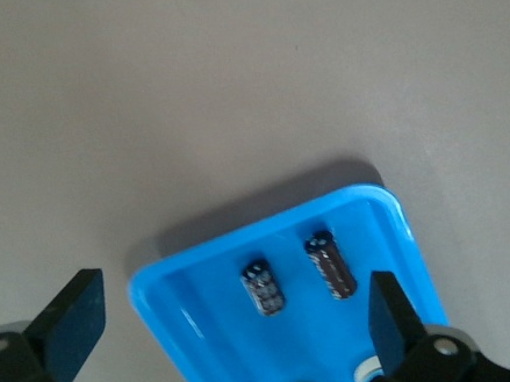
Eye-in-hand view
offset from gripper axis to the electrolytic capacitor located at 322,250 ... 2.4 in to the right and 2.8 in down
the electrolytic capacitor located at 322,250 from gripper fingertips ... 9.9 in
